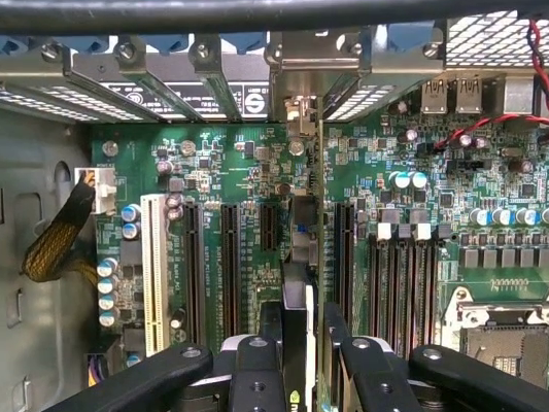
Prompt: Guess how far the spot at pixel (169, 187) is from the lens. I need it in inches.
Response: ~8.7 inches.

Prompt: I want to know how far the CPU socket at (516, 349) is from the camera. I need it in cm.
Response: ~23.0 centimetres.

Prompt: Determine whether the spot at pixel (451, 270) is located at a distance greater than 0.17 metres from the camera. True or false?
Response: True.

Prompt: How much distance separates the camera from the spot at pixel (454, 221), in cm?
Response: ~22.5 centimetres.

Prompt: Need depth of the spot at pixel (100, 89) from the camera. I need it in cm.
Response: ~13.2 centimetres.

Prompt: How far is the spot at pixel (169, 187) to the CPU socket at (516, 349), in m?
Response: ~0.216 metres.

